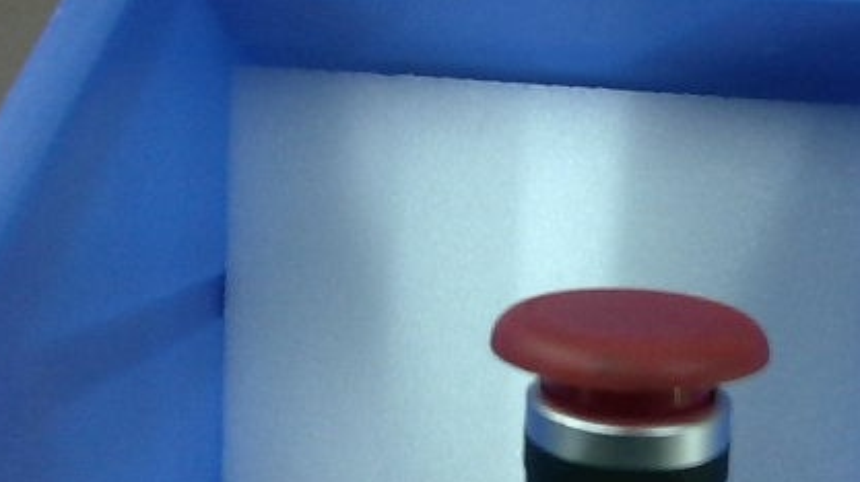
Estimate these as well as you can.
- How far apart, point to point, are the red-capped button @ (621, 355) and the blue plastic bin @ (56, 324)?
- 0.097 meters
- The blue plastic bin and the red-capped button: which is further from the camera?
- the blue plastic bin
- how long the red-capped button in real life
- 0.040 meters
